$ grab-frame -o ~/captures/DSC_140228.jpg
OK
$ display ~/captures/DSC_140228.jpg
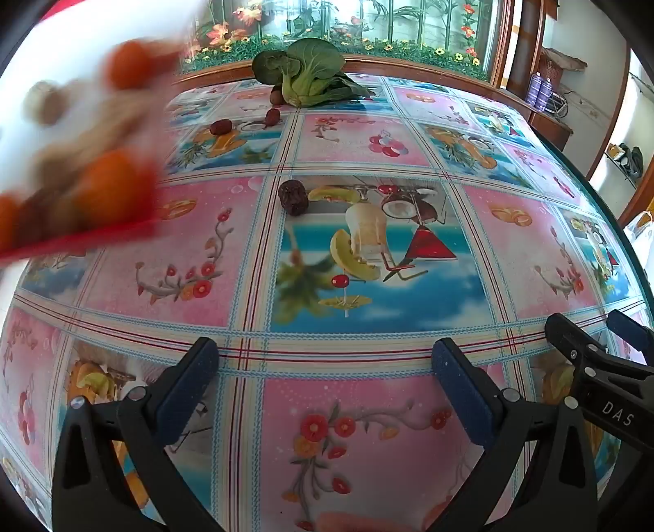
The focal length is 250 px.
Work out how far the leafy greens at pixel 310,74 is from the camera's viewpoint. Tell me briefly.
Somewhere near 10.2 in.
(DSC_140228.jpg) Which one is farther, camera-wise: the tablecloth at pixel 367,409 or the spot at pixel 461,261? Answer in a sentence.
The spot at pixel 461,261 is the farther one.
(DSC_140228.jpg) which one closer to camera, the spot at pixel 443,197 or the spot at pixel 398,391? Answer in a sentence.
The spot at pixel 398,391 is closest.
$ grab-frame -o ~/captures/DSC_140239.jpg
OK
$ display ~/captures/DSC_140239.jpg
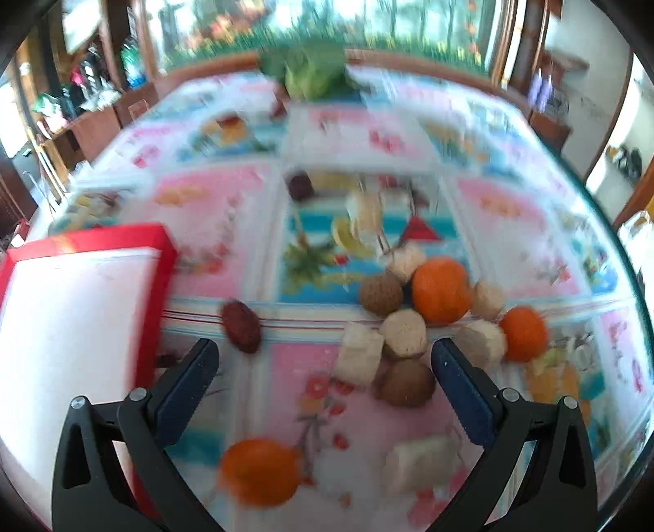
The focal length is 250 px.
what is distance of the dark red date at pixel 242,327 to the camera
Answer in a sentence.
That's 4.6 in.
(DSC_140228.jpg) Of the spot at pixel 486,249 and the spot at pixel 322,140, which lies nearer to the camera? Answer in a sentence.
That would be the spot at pixel 486,249.
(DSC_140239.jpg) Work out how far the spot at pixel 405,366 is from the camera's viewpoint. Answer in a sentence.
It's roughly 4.1 in from the lens.
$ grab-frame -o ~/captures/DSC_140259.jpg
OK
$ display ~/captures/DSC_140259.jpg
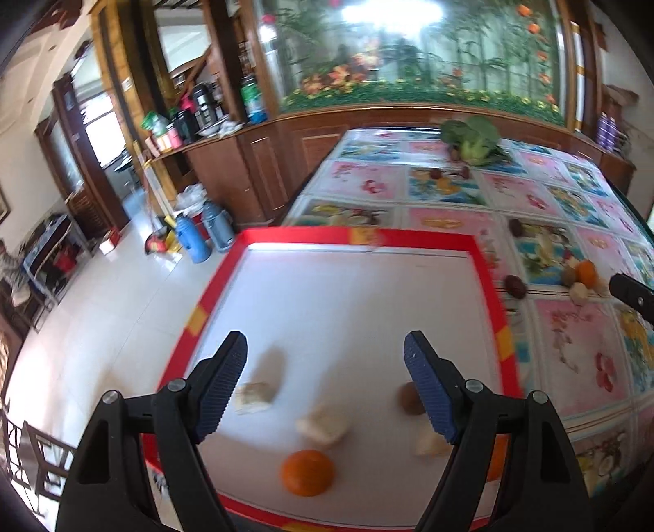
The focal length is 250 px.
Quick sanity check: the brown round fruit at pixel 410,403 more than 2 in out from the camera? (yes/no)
Yes
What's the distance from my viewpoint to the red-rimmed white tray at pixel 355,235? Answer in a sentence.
Its depth is about 10.2 in.
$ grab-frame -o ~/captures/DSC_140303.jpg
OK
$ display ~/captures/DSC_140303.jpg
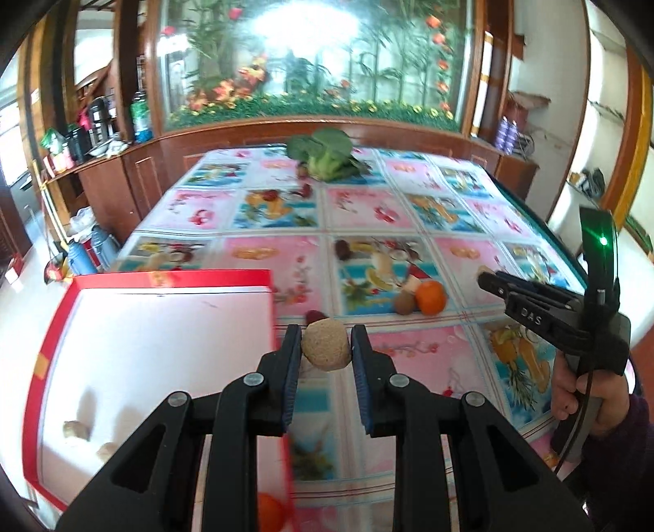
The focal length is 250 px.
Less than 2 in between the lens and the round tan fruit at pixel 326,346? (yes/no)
No
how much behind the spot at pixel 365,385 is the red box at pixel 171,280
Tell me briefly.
Estimated 5.6 in.
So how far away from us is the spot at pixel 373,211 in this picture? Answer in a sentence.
The camera is 15.3 in from the spot at pixel 373,211.
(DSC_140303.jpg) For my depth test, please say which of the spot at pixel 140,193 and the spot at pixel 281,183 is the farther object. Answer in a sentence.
It's the spot at pixel 140,193.
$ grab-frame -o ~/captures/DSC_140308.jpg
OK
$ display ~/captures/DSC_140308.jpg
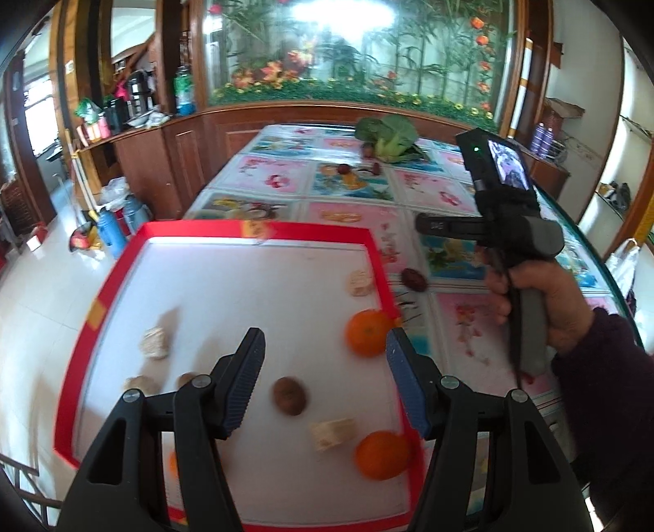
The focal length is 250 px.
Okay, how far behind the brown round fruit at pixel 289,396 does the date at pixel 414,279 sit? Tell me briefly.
By about 3.9 in.
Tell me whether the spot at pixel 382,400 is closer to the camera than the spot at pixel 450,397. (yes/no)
No
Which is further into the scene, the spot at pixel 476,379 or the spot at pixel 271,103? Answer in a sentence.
The spot at pixel 271,103 is farther.
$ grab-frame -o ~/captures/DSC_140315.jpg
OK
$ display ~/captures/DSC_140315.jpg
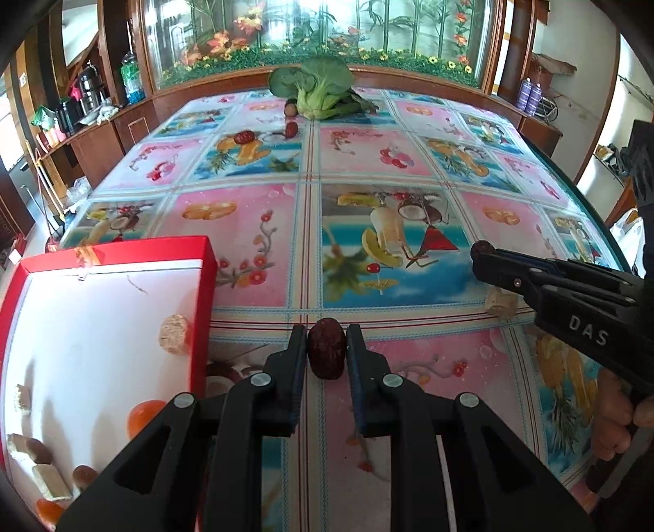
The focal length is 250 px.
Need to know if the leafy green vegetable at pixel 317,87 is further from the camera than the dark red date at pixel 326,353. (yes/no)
Yes
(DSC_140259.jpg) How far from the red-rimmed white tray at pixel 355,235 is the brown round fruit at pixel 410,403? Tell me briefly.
Straight line: 6.8 in.
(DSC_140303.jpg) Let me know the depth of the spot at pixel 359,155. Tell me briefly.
About 22.1 in.
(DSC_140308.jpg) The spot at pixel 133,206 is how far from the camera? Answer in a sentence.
That's 45.4 in.
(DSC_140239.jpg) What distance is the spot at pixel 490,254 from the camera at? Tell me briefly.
Roughly 6.4 in.
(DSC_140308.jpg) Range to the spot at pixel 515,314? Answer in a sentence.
That's 6.7 in.
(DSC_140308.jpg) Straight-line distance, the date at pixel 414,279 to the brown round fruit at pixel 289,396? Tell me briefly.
Roughly 6.3 in in a straight line.
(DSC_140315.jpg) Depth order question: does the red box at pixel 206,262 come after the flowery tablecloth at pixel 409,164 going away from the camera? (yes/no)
No
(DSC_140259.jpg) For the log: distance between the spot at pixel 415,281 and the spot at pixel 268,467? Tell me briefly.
Estimated: 8.0 in.
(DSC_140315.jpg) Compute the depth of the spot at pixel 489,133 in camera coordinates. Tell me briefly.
15.0 in.
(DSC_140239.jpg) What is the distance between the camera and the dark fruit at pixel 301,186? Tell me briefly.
Roughly 6.8 in from the viewpoint.
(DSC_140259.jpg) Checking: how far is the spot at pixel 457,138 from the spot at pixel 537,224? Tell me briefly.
About 9.3 in.
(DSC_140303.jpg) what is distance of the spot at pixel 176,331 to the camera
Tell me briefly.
About 7.9 in from the camera.
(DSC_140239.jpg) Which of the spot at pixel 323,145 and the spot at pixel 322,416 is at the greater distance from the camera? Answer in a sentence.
I'd go with the spot at pixel 323,145.
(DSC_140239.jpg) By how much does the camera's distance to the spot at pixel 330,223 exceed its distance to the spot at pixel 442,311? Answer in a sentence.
The spot at pixel 330,223 sits 2.3 in further back.
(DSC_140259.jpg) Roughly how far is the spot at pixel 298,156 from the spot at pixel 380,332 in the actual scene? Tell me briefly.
Close to 55.2 in.
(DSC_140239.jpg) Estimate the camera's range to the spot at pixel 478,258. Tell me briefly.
Roughly 6.3 in.
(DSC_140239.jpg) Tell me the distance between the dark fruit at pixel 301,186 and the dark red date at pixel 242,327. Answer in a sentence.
My estimate is 4.1 in.
